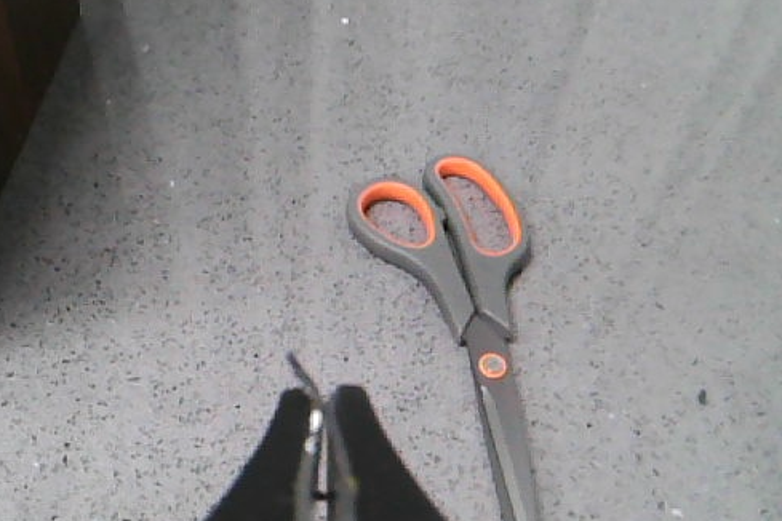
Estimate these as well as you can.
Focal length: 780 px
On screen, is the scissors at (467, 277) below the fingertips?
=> no
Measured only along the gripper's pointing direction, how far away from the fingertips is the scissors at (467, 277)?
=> around 20.5 cm
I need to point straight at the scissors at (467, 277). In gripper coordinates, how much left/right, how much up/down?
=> 6.1 cm right / 6.5 cm down
